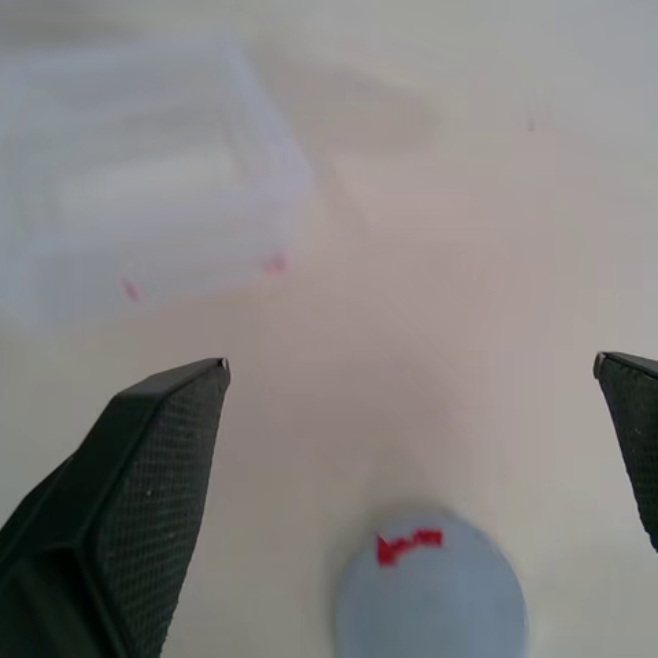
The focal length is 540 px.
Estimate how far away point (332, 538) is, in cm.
14.7
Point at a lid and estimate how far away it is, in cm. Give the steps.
Pixel: (429, 598)
Edges: (336, 583), (518, 583)
Apparent size = 518 - 336 = 182 px
Physical size ≈ 4.8 cm
Depth = focal length * physical size / apparent size = 540 * 4.8 / 182 = 14.2 cm
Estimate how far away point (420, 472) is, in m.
0.156
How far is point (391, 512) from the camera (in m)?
0.151
